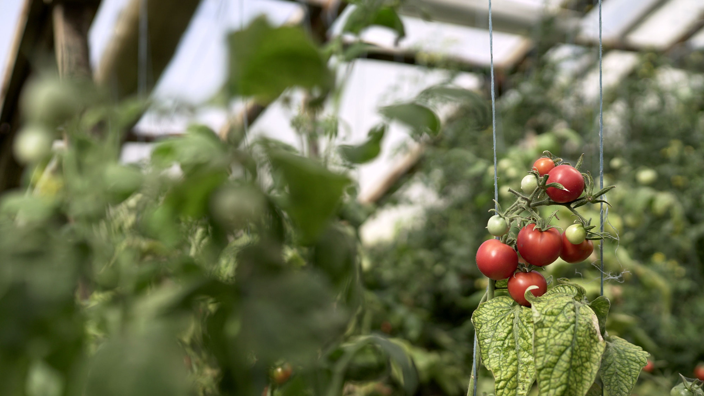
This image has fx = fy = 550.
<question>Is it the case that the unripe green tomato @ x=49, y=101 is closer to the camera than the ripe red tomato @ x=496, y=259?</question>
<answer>Yes</answer>
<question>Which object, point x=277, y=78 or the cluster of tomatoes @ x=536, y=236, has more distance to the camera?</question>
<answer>The cluster of tomatoes @ x=536, y=236</answer>
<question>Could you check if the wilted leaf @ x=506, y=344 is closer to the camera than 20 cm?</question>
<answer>No</answer>
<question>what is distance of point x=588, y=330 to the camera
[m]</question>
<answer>Roughly 0.411 m</answer>
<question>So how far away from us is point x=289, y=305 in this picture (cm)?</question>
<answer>Roughly 29.3 cm</answer>
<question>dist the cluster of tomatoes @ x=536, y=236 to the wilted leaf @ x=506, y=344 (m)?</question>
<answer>Roughly 0.091 m</answer>
